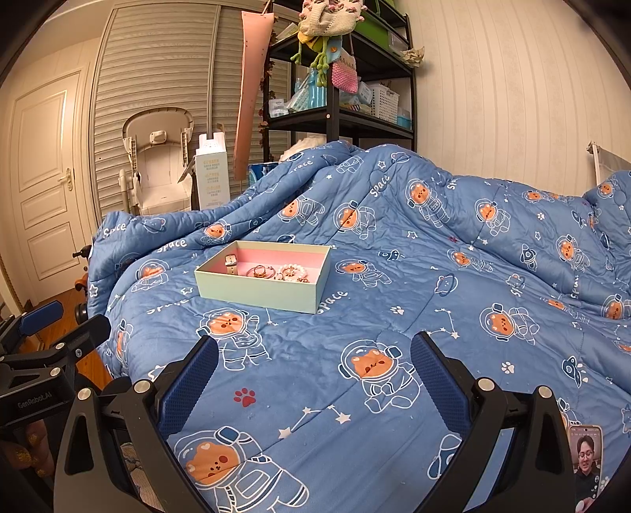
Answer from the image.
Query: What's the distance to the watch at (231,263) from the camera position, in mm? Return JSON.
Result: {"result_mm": 366}
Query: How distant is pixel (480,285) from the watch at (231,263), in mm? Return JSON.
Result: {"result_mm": 424}
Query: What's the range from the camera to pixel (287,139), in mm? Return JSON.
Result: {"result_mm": 1916}
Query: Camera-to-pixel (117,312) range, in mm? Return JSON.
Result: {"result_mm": 327}
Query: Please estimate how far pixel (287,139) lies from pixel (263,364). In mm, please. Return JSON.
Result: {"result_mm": 2078}
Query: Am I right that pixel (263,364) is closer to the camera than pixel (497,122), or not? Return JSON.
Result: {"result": true}
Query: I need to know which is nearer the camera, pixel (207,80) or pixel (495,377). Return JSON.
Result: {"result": "pixel (495,377)"}
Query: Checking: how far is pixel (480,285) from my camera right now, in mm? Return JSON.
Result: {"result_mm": 355}
